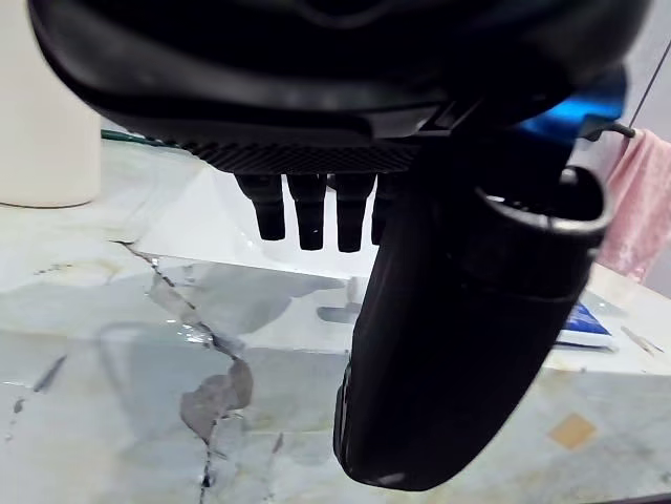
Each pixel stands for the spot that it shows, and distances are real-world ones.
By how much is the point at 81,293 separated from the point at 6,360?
1.32 inches

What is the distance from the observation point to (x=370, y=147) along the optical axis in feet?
0.200

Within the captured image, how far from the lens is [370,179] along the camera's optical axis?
0.331ft

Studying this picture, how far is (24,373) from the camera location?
0.393ft

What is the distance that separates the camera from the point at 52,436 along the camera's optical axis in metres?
0.135

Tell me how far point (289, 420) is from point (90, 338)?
0.095 meters

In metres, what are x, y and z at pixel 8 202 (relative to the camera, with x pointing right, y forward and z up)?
(-0.208, 0.188, 0.040)

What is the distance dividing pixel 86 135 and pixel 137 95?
8.34 inches

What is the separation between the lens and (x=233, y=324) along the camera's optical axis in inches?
5.64

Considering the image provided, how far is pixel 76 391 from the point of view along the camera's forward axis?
12.8cm

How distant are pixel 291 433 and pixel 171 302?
90 millimetres

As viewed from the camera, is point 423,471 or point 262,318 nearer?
point 423,471

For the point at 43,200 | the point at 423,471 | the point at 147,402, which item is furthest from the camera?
the point at 43,200

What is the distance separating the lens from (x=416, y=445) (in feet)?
0.207

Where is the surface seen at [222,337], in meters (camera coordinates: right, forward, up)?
(-0.055, 0.137, -0.031)

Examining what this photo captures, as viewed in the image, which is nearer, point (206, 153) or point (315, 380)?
point (206, 153)

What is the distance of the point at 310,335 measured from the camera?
5.94 inches

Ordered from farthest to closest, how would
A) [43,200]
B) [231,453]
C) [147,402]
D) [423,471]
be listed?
[43,200], [231,453], [147,402], [423,471]

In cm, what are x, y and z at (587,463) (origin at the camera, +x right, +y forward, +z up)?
(19.2, 25.3, -15.9)

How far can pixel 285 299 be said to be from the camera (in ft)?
0.564

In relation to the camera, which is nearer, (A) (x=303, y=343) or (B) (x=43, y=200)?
(A) (x=303, y=343)

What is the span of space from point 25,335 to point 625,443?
387 millimetres

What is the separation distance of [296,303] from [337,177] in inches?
3.50
